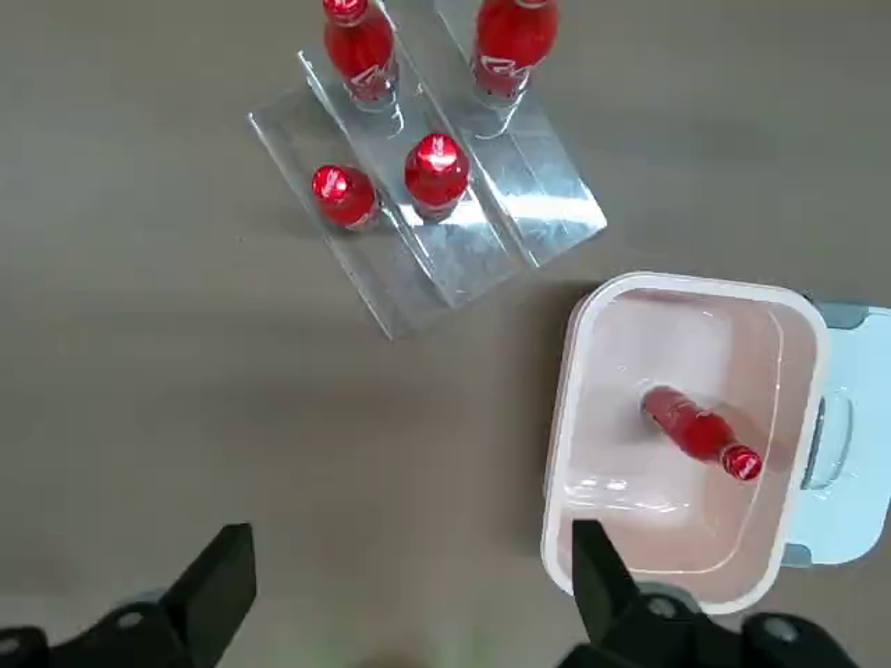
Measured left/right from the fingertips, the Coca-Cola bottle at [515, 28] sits 4.8 centimeters to the right.
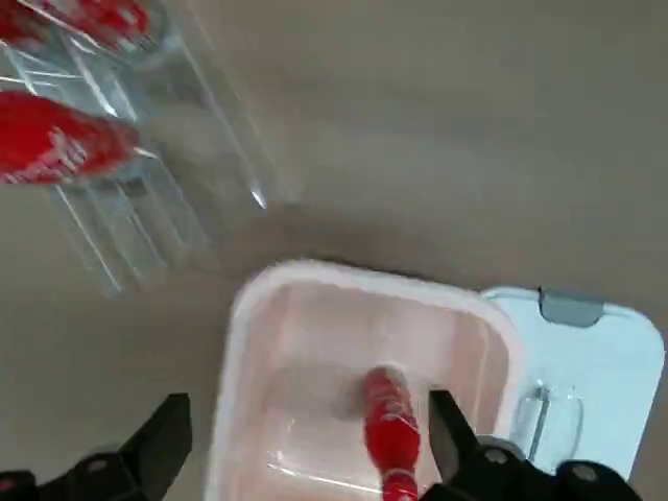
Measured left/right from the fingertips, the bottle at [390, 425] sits 5.7 centimeters to the right.
